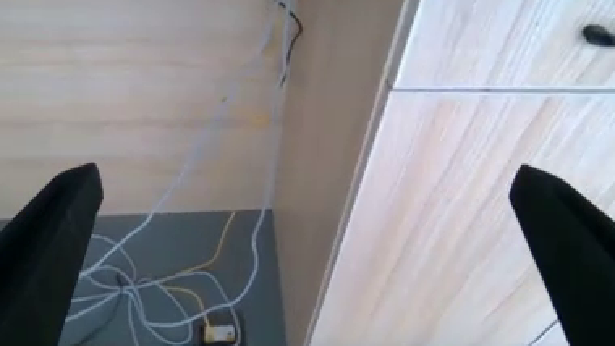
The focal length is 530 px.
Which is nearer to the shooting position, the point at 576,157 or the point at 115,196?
the point at 576,157

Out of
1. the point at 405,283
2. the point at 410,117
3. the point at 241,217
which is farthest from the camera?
the point at 241,217

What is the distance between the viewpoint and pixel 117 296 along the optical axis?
3.708ft

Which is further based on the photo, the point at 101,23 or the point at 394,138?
the point at 101,23

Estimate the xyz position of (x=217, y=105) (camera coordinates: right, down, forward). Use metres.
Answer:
(-0.179, -0.133, 1.068)

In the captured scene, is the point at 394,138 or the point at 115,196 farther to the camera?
the point at 115,196

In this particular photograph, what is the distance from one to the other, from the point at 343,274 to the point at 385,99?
30.7cm

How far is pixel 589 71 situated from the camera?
1.692 ft

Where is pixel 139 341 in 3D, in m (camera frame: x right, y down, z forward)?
(-0.347, 0.351, 1.080)

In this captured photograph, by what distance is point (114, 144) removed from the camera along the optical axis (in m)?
1.102

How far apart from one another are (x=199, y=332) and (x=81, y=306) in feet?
0.868

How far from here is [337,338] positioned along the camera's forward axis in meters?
0.893

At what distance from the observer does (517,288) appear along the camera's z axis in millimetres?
842

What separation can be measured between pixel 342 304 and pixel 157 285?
526 millimetres

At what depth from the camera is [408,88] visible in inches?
19.42

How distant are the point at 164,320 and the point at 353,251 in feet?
1.947

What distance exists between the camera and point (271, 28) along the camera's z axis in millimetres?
953

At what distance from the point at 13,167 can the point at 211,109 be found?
448 millimetres

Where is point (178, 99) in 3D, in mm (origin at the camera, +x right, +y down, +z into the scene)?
(-251, -143, 1041)

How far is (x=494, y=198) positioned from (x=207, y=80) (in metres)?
0.587

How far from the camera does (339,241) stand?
0.677 metres

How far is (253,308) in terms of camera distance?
45.55 inches

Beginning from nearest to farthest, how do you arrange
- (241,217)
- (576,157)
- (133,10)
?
1. (576,157)
2. (133,10)
3. (241,217)
